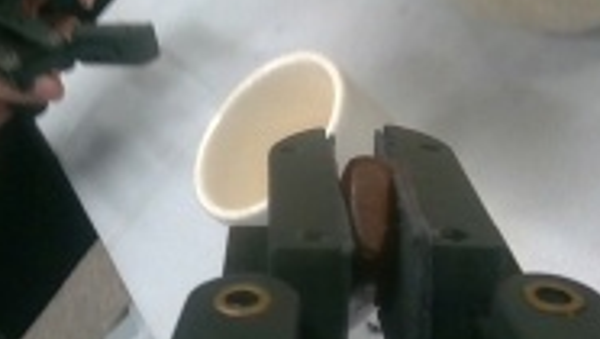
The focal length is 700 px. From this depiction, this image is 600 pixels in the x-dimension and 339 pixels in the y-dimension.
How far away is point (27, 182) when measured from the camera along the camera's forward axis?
1.283 meters

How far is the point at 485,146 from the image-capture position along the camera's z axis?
25.7 centimetres

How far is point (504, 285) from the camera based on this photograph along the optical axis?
0.075 m

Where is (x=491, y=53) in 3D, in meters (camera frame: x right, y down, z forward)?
(0.076, -0.046, 0.277)

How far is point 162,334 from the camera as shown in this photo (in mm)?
324

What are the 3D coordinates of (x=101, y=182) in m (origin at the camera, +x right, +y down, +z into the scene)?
(-0.124, 0.008, 0.437)

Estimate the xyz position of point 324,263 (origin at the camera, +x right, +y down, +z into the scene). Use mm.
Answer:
(3, 11, 80)

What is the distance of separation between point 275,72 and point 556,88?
9.9 cm

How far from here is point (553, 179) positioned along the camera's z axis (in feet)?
0.756

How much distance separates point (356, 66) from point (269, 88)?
3.62 inches

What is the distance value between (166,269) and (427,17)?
0.571 feet

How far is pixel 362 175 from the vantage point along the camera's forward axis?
0.340 feet

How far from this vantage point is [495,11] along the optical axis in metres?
0.238

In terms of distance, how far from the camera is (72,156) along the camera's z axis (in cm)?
48.4

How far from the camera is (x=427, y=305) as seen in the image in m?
0.079

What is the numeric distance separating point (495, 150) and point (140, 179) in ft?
0.743
